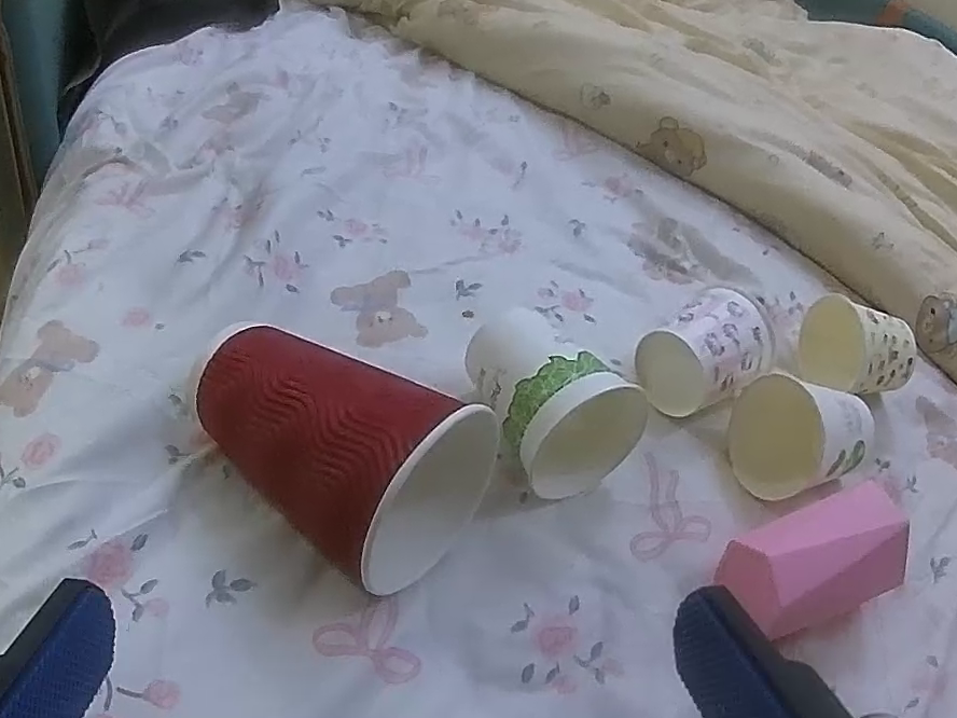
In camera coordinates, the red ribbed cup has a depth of twenty-four centimetres.
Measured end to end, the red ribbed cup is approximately thirteen centimetres.
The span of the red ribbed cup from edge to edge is seven centimetres.
